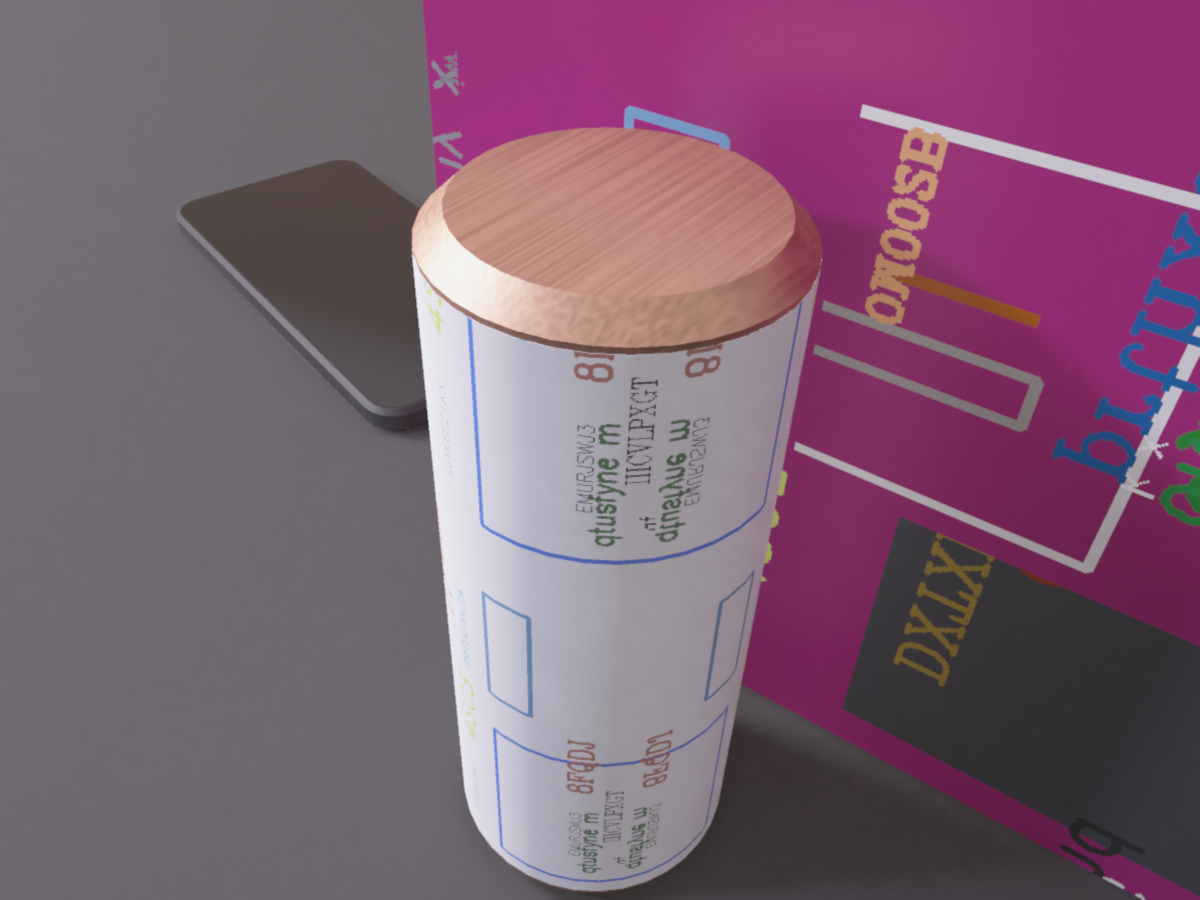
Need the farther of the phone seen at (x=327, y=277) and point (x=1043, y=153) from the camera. The phone seen at (x=327, y=277).
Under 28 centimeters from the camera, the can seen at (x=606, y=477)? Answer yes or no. Yes.
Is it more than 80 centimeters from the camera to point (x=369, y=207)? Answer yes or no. No.
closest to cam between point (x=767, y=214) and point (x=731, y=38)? Point (x=767, y=214).
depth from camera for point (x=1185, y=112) Approx. 12.9 centimeters.
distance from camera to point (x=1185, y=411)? Approx. 14.8 centimeters.
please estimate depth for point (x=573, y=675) Approx. 15.6 centimeters.
